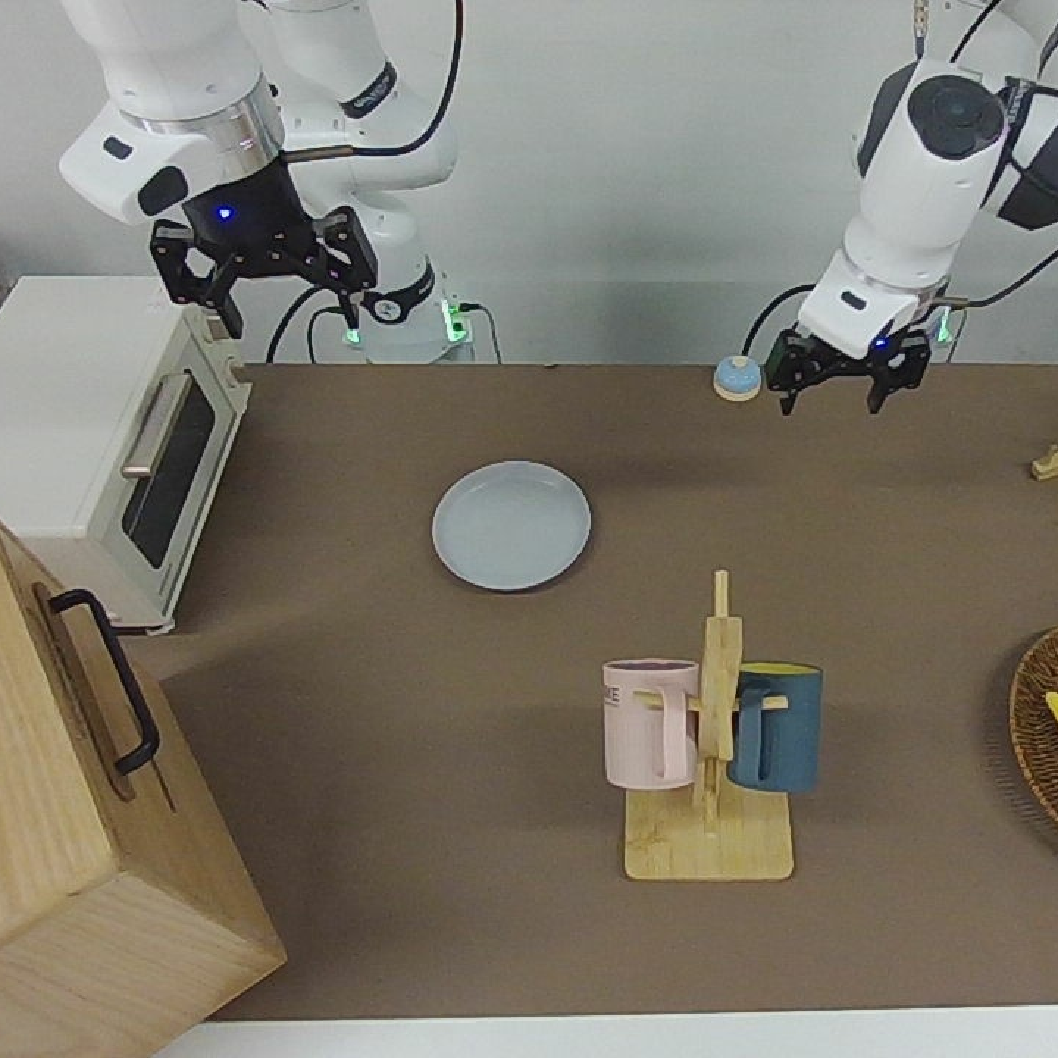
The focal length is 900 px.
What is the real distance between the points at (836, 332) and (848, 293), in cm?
3.5
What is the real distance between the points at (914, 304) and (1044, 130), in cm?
15.4
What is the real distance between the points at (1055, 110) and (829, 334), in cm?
23.2
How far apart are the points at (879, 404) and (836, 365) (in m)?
0.10
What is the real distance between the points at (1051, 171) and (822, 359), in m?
0.24
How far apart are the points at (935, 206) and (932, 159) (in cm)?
3.5
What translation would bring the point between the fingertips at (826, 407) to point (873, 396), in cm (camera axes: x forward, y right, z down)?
-0.9, 4.6, -1.1
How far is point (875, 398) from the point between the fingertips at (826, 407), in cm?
4.9
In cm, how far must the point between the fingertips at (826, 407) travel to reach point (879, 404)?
5.3
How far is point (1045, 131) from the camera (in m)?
0.68
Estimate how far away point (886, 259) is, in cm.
69.7
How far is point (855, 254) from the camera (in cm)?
71.5
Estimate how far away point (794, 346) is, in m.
0.82
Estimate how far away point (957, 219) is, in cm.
65.6
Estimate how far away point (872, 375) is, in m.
0.85
